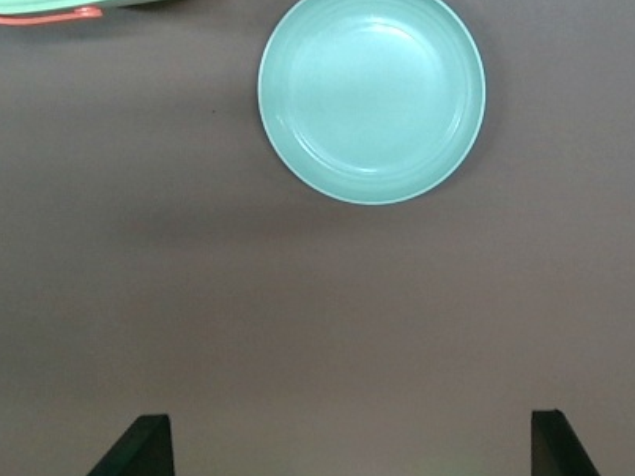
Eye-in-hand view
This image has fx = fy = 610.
<question>Distance of the surface at (560, 26) relative to the surface at (624, 52)?</question>
<answer>about 6.3 cm</answer>
<question>What's the camera depth reading for the surface at (274, 358)?</question>
<answer>about 65.3 cm</answer>
<question>please estimate depth for the surface at (560, 26)</question>
<answer>about 49.6 cm</answer>
<question>Which of the surface at (70, 147) and the surface at (624, 52) is the camera farther from?</question>
<answer>the surface at (70, 147)</answer>
<question>Determine the distance from the surface at (70, 147) to the surface at (274, 358).</question>
<answer>about 28.8 cm</answer>
<question>Between the surface at (580, 52) and the surface at (29, 112), what's closest to the camera?</question>
<answer>the surface at (580, 52)</answer>
<question>Distance between the surface at (580, 52) and the surface at (29, 112) please</question>
<answer>about 50.8 cm</answer>
<question>From the camera, how far is the surface at (274, 37)?</question>
<answer>about 51.8 cm</answer>
